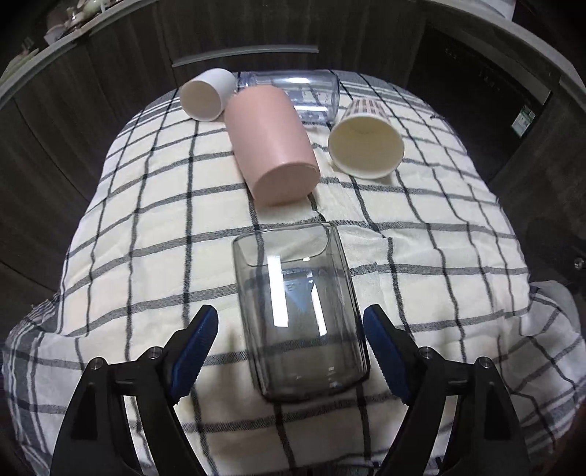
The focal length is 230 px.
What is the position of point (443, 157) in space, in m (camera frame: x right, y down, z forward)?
(0.223, -0.133, 0.253)

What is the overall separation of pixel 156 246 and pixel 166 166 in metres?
0.108

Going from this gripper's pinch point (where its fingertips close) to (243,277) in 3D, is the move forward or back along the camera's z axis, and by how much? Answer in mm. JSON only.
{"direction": "forward", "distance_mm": 43}

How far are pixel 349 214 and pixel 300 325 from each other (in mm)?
109

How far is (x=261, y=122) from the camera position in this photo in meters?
0.168

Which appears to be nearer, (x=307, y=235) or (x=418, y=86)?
(x=307, y=235)

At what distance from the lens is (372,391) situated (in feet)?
0.446

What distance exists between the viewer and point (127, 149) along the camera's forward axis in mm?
247

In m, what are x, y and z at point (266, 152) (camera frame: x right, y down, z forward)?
(-0.019, -0.074, 0.162)

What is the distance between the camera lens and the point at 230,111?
182 mm

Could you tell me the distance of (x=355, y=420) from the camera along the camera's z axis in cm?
12.6

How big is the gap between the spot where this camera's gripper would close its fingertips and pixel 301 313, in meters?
0.035

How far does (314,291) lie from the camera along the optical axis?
0.556 feet

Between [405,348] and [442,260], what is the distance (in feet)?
0.498

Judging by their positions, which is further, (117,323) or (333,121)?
(333,121)

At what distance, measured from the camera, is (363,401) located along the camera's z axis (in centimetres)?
13.3

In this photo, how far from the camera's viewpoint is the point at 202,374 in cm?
13.8

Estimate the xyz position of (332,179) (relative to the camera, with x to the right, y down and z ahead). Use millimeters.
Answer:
(43, -71, 221)

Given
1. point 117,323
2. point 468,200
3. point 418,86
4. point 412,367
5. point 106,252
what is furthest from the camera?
point 418,86

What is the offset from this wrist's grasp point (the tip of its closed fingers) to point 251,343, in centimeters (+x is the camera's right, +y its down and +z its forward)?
(-2.8, 3.4, 2.1)

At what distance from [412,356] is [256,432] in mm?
126

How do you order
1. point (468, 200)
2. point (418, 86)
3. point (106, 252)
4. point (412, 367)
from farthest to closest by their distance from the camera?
1. point (418, 86)
2. point (468, 200)
3. point (106, 252)
4. point (412, 367)

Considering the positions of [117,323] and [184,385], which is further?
[117,323]

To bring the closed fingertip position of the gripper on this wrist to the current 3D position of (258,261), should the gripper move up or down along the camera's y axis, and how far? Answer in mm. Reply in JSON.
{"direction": "up", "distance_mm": 24}

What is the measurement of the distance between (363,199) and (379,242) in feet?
0.165

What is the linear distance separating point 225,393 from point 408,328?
150 millimetres

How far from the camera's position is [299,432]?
0.121 meters
